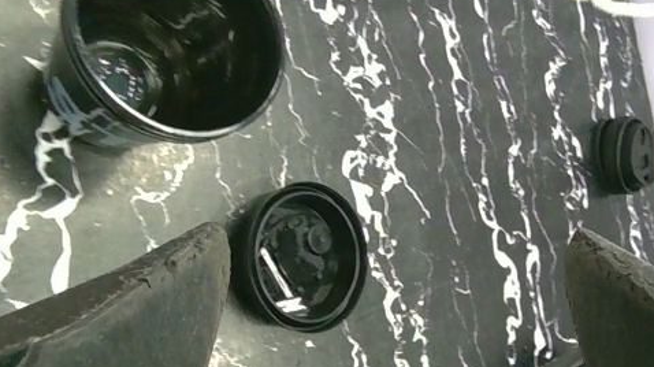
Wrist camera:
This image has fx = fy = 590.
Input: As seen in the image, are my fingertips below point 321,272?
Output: No.
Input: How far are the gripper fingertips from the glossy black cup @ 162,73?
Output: 0.213 m.
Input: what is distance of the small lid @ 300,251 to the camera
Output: 0.371 m.
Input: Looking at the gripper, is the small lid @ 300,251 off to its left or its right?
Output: Left.
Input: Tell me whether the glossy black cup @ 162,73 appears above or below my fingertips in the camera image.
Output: Above.
